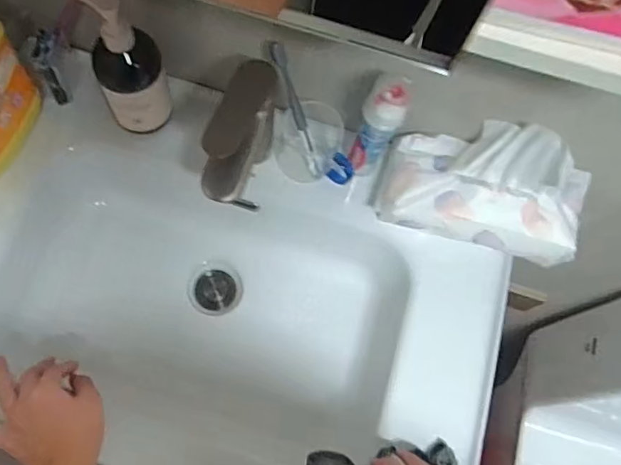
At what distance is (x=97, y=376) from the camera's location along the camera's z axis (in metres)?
0.682

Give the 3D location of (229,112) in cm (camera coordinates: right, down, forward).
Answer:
(-8.0, -11.9, 52.1)

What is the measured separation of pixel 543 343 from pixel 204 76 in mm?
803

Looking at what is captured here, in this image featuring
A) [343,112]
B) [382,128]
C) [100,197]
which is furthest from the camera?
[100,197]

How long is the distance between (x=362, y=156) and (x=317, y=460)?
343 mm

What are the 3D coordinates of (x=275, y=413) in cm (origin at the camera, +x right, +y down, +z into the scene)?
(-4.7, 24.2, 71.0)

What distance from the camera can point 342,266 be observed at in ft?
2.469

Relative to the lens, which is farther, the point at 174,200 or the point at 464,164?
the point at 174,200

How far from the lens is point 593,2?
1.003 ft

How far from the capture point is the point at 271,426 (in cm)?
70.0

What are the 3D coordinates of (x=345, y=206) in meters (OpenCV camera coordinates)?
(0.048, -0.037, 0.756)

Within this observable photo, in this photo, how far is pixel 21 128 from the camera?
2.076 ft

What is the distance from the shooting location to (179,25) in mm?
623

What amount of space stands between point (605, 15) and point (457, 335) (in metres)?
0.407

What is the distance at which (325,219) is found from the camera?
763 millimetres

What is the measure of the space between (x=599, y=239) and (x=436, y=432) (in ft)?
1.900

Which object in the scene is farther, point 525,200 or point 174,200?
point 174,200

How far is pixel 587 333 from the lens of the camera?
3.073 ft

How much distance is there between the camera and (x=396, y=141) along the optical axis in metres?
0.654

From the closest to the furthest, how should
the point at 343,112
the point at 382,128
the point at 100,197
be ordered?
the point at 382,128
the point at 343,112
the point at 100,197

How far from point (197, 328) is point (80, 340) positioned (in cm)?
15.5

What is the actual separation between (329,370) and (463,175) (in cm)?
31.1
